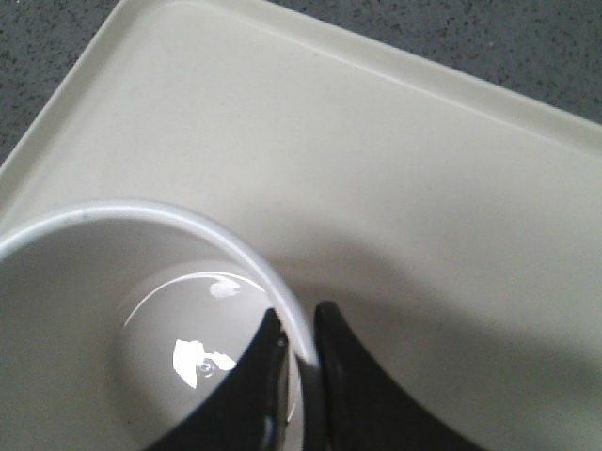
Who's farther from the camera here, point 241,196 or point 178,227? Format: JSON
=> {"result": "point 241,196"}
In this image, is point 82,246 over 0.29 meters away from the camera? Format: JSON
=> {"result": false}
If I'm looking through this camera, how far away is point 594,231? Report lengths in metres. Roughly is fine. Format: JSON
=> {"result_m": 0.19}
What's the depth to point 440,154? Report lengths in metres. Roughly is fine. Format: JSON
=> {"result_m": 0.21}
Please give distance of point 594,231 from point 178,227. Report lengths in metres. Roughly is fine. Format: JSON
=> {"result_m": 0.17}
